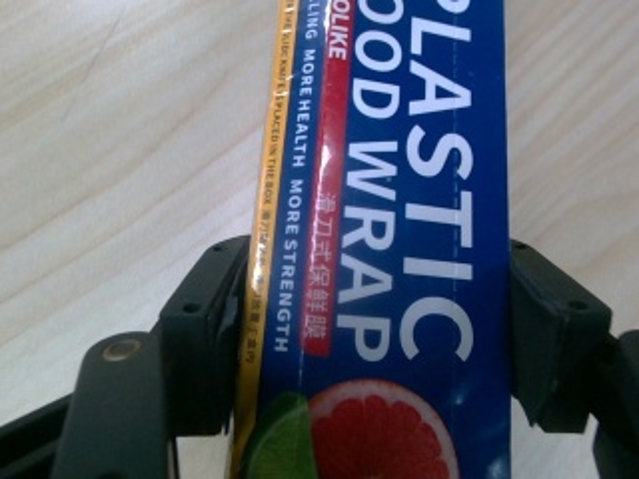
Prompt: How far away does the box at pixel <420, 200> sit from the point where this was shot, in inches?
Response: approximately 2.8 in

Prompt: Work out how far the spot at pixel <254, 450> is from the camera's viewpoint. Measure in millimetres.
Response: approximately 60 mm

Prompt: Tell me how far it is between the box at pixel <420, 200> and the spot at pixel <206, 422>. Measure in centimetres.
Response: approximately 5.0 cm

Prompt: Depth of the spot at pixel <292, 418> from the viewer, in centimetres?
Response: approximately 6.1 cm

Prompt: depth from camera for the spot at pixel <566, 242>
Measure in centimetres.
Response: approximately 14.0 cm

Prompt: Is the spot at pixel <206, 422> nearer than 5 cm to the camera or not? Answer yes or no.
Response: no

